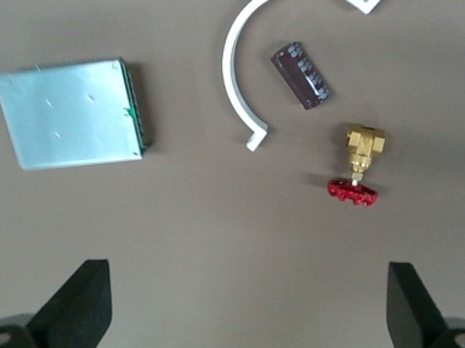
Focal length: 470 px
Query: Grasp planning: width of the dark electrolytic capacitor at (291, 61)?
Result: 3.0 centimeters.
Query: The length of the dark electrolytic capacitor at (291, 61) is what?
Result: 6.5 centimeters.
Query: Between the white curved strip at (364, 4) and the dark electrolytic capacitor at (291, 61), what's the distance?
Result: 8.4 centimeters.
